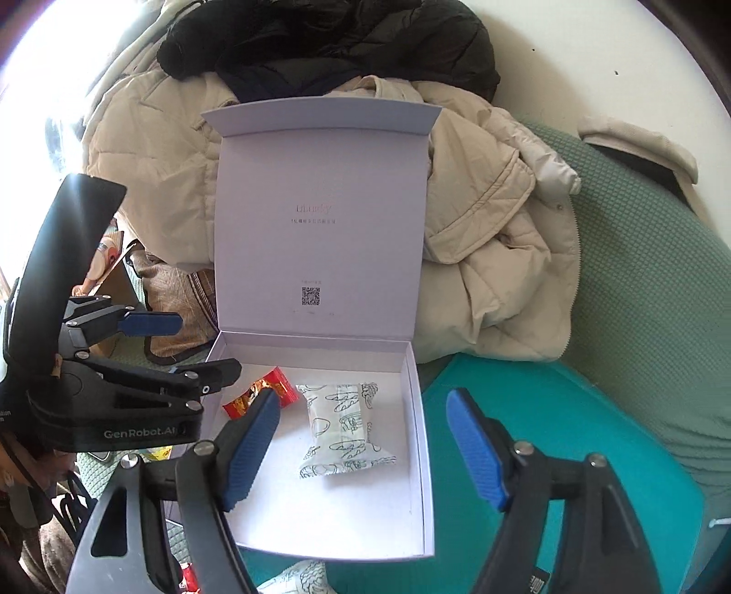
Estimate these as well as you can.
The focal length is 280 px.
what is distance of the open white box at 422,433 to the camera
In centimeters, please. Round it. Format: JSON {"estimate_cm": 23}
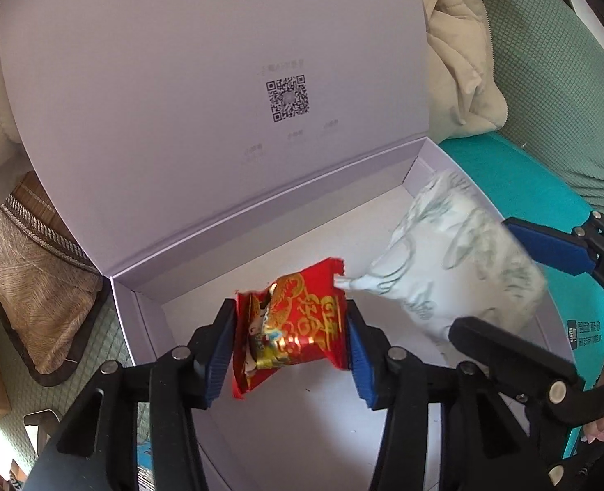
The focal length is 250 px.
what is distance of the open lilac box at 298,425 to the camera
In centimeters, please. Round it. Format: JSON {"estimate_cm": 12}
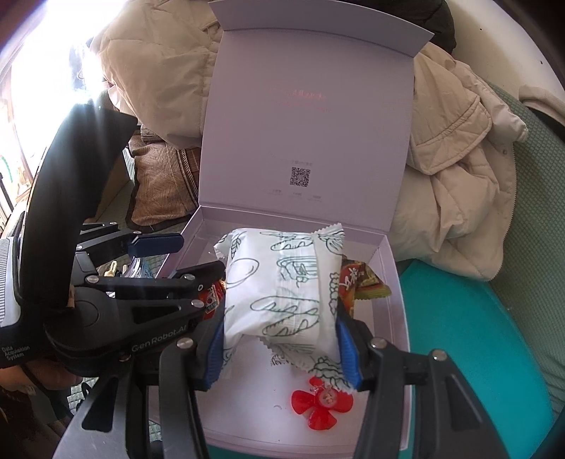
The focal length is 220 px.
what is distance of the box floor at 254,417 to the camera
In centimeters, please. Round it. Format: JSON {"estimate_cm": 14}
